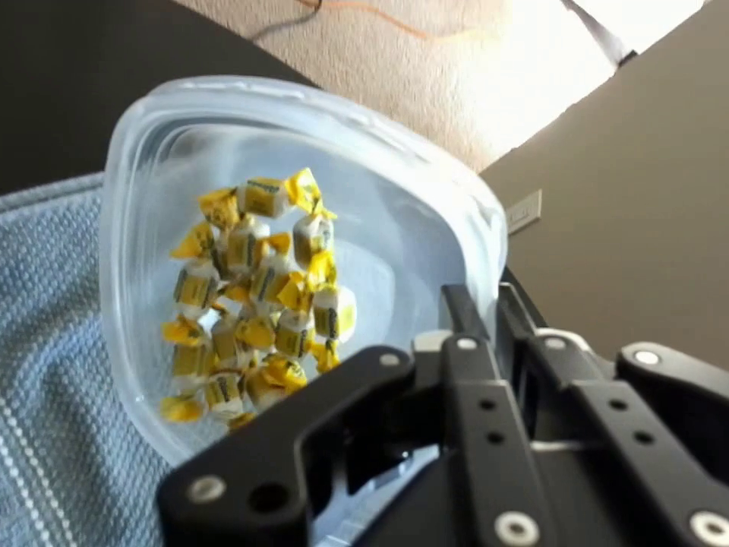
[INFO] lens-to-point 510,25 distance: 194.0 centimeters
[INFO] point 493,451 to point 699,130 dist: 110.8 centimeters
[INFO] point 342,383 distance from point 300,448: 2.1 centimeters
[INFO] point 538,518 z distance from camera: 7.0 centimeters
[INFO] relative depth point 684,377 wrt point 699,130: -87.2 centimeters
